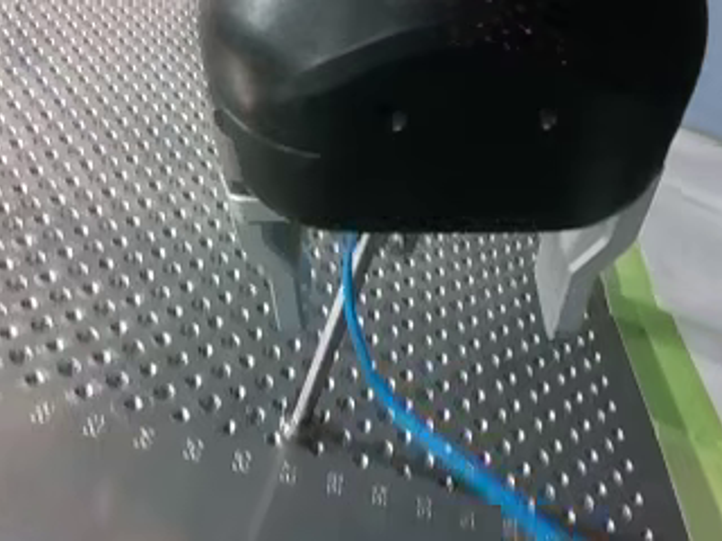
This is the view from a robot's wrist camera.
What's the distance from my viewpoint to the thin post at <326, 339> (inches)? 10.6 in.
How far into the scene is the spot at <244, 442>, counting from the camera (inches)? 11.4 in.
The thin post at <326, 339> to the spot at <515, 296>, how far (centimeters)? 20.2 cm.
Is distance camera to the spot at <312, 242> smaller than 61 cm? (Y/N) Y.
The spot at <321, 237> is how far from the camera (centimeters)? 42.2 cm.
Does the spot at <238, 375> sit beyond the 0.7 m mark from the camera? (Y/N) N.
